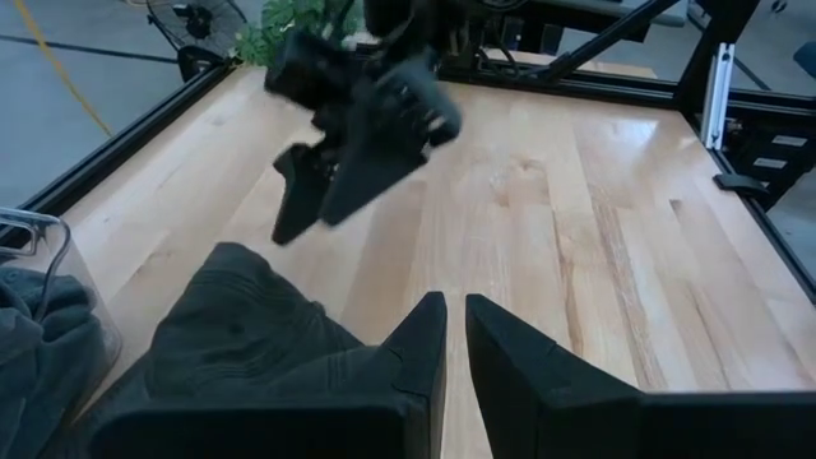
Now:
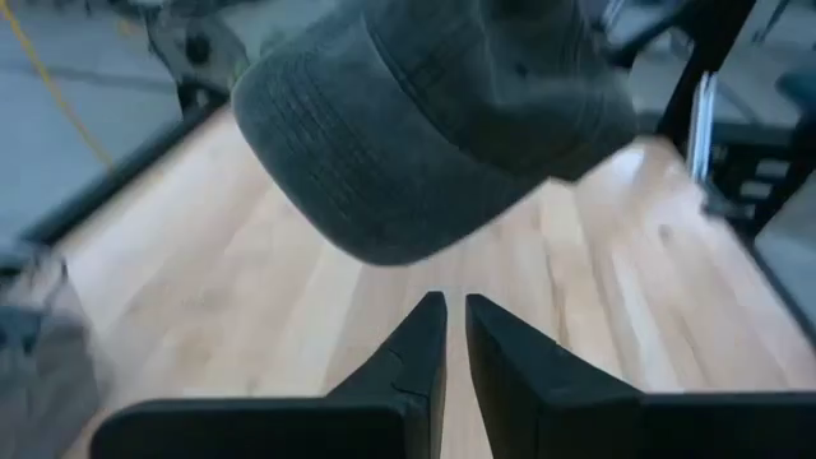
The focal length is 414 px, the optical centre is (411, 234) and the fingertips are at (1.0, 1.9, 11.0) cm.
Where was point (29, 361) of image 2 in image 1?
[36, 325]
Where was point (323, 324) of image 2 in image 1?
[331, 290]
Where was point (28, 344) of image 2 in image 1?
[35, 309]
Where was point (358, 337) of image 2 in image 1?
[365, 303]
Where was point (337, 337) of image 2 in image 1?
[346, 300]
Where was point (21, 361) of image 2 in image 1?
[28, 325]
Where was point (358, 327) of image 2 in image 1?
[366, 292]
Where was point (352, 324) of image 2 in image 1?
[359, 288]
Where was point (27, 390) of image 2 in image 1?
[35, 352]
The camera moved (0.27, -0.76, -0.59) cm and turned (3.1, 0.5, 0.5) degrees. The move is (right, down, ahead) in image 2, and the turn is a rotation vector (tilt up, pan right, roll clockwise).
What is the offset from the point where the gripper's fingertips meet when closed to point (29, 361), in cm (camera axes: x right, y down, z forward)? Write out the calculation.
In image 1: (36, 325)
Lens distortion: small
Without the rotation = (36, 325) rotated by (-3.1, -0.5, -0.5) degrees = (25, 353)
Shift in y = 353 - 361 = -8 px, too small to triangulate
Estimated depth ~ 23.3 cm
Right of the camera ~ -21.7 cm
Down from the camera ~ 7.2 cm
Offset = (right, down, depth) - fingertips = (-21.7, 7.2, 23.3) - (1.0, 1.9, 11.0) = (-22.7, 5.3, 12.3) cm
Between the fingers? no
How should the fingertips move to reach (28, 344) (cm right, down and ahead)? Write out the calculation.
In image 1: (35, 309)
Lens distortion: small, but the point shifts too little to triangulate reliably
Estimated depth ~ 23.6 cm
Right of the camera ~ -22.1 cm
Down from the camera ~ 6.4 cm
Offset = (right, down, depth) - fingertips = (-22.1, 6.4, 23.6) - (1.0, 1.9, 11.0) = (-23.1, 4.5, 12.6) cm
Between the fingers? no
